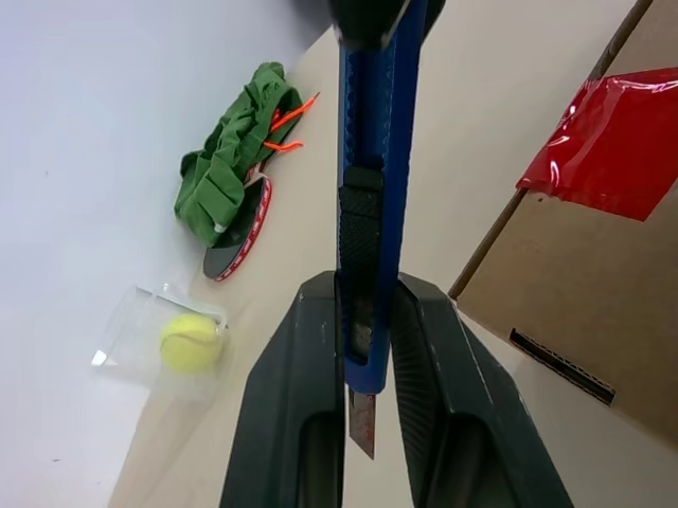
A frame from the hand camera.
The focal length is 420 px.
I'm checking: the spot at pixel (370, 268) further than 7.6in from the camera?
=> No
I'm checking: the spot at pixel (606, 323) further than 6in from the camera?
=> No
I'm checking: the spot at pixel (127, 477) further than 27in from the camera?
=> No
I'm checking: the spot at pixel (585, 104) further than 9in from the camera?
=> No
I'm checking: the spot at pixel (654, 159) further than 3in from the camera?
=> Yes
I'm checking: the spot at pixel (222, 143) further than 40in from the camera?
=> No
